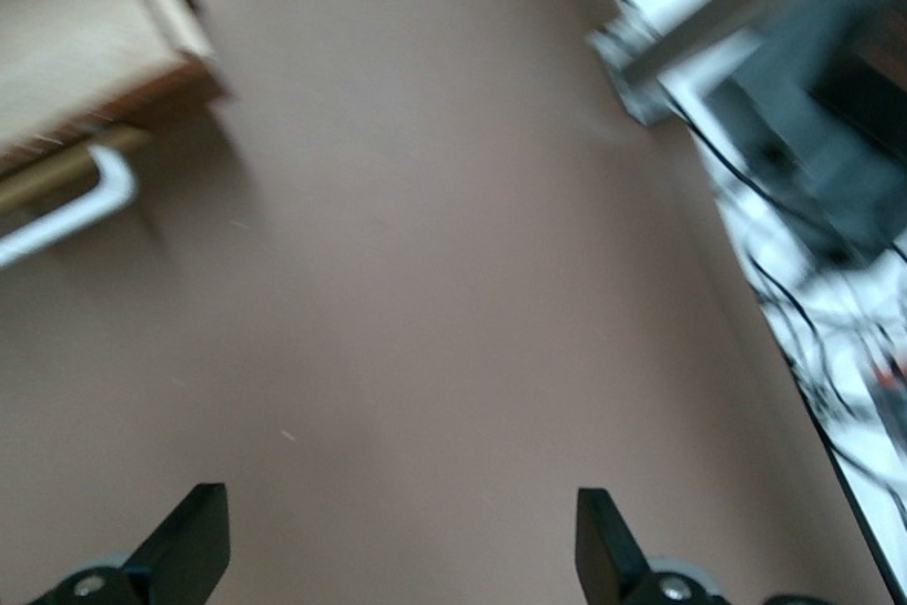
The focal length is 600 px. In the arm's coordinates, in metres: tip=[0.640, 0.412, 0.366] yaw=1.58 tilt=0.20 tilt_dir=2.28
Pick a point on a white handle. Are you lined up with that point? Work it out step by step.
White handle: at (114, 192)
Where the gripper would land: (367, 360)
Gap right in the picture ~ -0.154 m
Gap up in the picture ~ 0.120 m
Picture right, in the arm's axes = (cos(yaw), sin(yaw)) = (cos(1.58), sin(1.58)) = (-0.009, 1.000)
Picture up, in the arm's axes = (-sin(yaw), cos(yaw)) = (-1.000, -0.009)
Move = gap right * picture right + gap up * picture up = -0.154 * (-0.009, 1.000) + 0.120 * (-1.000, -0.009) = (-0.119, -0.155) m
Goal = tip + move = (0.640, 0.412) + (-0.119, -0.155) = (0.521, 0.257) m
Length of the move = sqrt((-0.119)**2 + (-0.155)**2) = 0.195 m
Lined up (within 0.02 m)? 0.195 >= 0.02, so no
